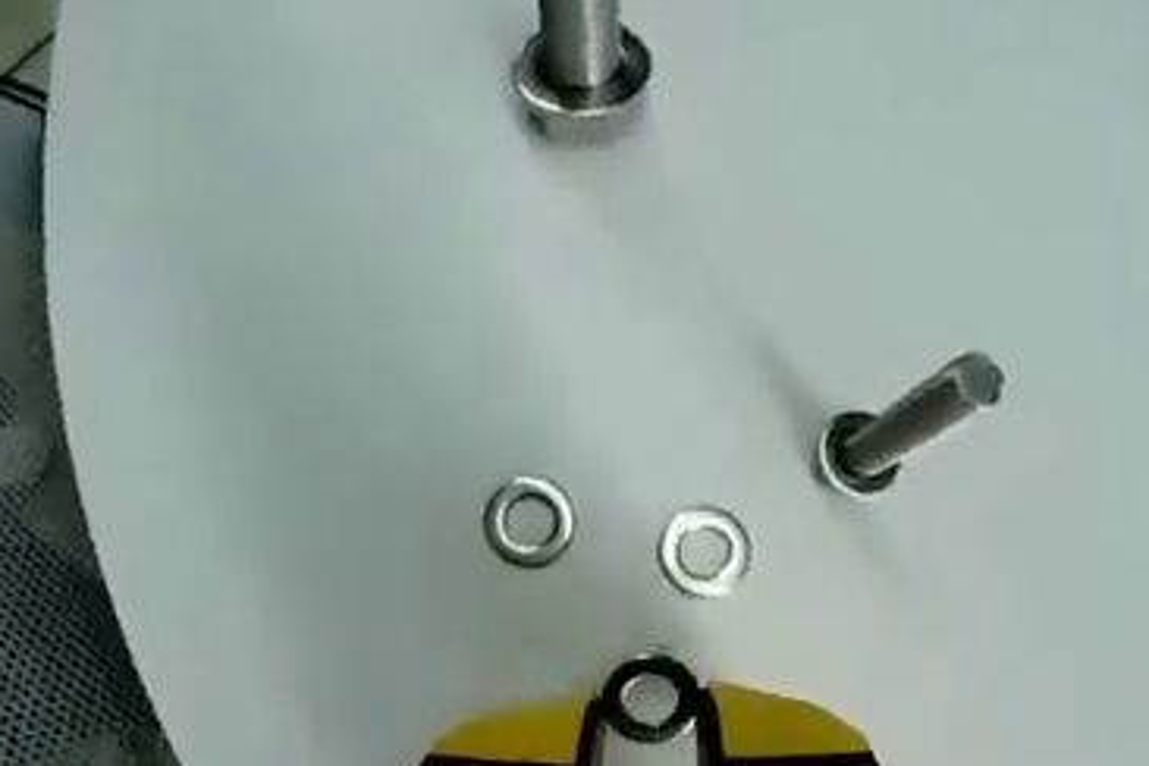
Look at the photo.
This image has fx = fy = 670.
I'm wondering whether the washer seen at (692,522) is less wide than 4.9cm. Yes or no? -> yes
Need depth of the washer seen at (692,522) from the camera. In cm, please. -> 14.5cm
